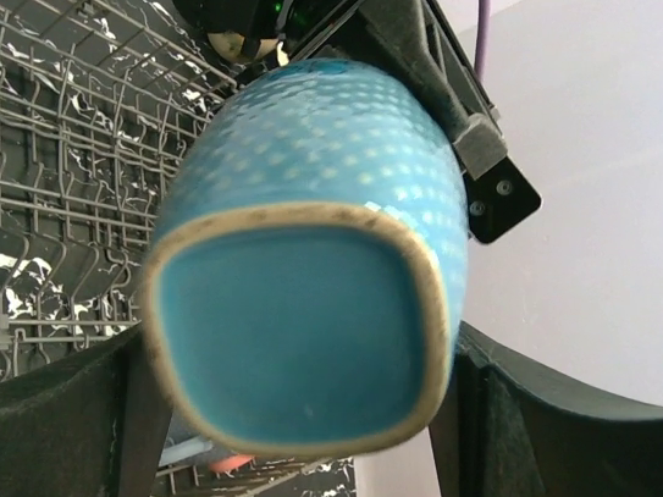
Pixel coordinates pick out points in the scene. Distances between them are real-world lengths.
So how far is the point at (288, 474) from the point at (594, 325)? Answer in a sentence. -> The vector from the point at (288, 474) to the point at (594, 325) has a length of 45.0 centimetres.
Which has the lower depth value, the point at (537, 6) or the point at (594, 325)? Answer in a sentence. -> Looking at the point at (537, 6) and the point at (594, 325), what sits nearer the lens is the point at (594, 325).
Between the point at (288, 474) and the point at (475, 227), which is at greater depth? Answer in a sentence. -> Between the point at (288, 474) and the point at (475, 227), the one lying at greater depth is the point at (288, 474).
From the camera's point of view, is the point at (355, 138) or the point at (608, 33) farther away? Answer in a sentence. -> Comparing the point at (355, 138) and the point at (608, 33), the more distant object is the point at (608, 33).
